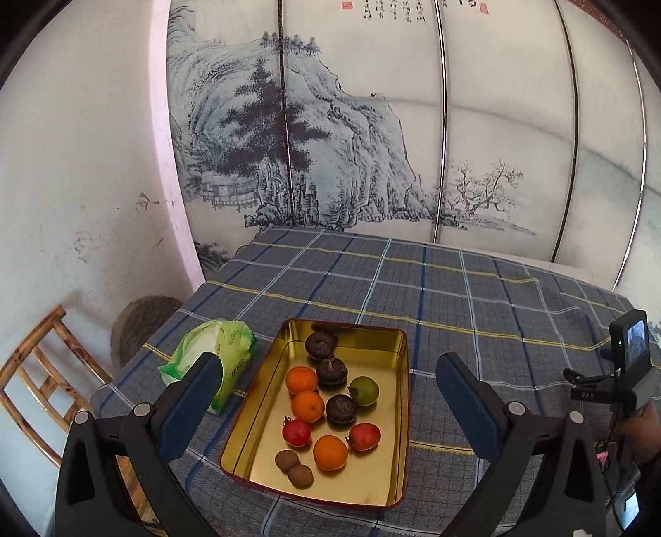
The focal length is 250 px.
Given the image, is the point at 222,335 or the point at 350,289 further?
the point at 350,289

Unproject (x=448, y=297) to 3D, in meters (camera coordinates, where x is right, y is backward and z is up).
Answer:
(0.239, -0.468, -0.034)

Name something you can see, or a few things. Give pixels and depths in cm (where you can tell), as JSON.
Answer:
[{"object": "green tissue pack", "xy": [234, 344], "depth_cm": 31.4}, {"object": "painted folding screen", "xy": [372, 145], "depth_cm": 68.6}, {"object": "bamboo chair", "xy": [49, 390]}, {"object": "green fruit", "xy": [364, 390], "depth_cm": 27.4}, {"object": "gold tin tray", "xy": [384, 467], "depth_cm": 21.5}]

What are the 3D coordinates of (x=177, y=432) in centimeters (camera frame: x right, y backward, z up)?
(-4.9, -6.1, -5.0)

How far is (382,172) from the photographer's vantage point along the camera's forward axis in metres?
0.728

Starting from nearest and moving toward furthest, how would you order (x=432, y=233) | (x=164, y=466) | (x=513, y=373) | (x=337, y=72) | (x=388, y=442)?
(x=164, y=466), (x=388, y=442), (x=513, y=373), (x=337, y=72), (x=432, y=233)

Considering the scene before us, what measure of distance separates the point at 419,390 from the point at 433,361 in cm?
5.9

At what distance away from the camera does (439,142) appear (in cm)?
63.8

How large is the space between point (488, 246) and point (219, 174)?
98.7 centimetres

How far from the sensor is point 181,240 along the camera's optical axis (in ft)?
3.300

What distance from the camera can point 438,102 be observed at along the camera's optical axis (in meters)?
0.567

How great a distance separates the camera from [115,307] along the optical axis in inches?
27.40

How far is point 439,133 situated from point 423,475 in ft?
2.663

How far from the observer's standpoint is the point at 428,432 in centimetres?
24.5

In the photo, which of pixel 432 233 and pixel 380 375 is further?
pixel 432 233

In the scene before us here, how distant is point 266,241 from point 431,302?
48.9 centimetres

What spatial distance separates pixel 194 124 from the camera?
0.708 metres

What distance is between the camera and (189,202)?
89.6cm
